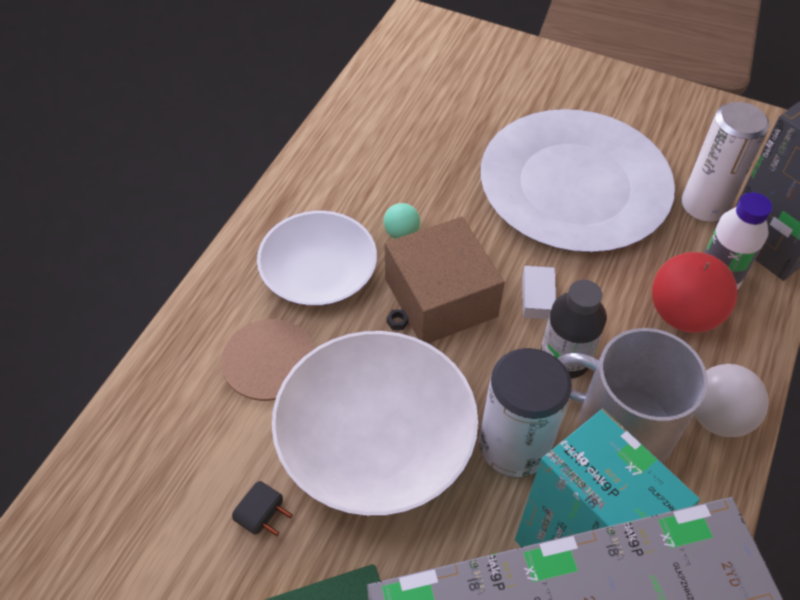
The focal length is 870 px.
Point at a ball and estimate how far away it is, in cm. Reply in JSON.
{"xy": [401, 220], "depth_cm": 91.8}
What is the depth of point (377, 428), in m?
0.812
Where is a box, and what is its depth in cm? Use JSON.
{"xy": [443, 279], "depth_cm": 84.2}
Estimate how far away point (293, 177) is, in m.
1.001
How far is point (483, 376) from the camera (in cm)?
85.0
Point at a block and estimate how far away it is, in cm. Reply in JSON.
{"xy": [538, 291], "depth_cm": 88.8}
